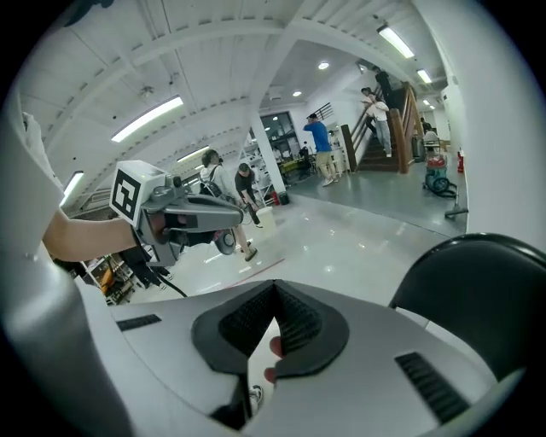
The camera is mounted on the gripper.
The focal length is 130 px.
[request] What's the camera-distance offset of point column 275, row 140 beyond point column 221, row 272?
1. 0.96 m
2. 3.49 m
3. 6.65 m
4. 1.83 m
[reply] 2.
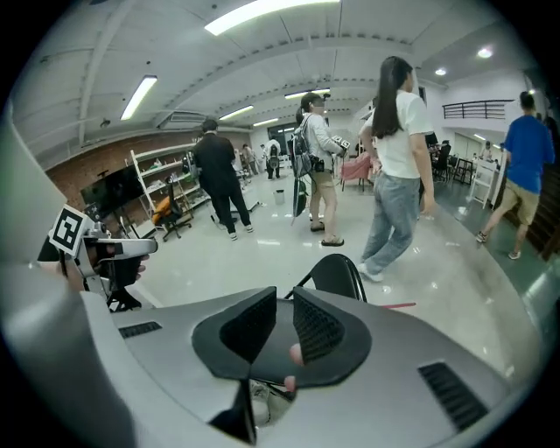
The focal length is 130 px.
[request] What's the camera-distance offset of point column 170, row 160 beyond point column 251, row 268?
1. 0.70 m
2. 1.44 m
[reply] 2.
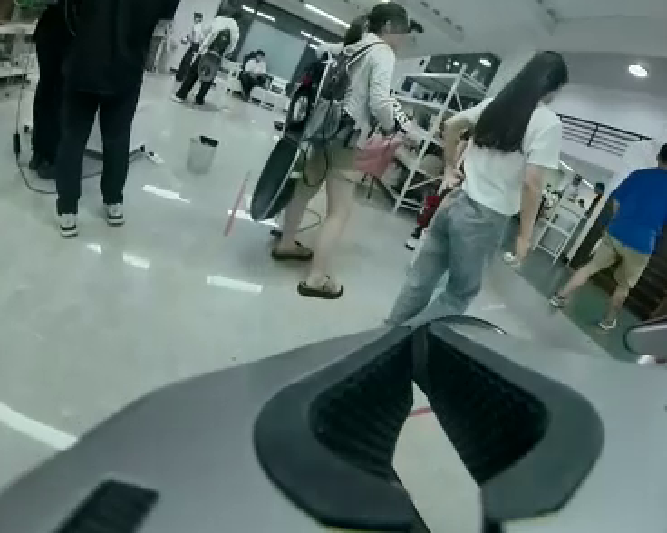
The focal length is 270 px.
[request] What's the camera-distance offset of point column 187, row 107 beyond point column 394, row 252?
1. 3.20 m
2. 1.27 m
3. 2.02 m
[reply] 2.
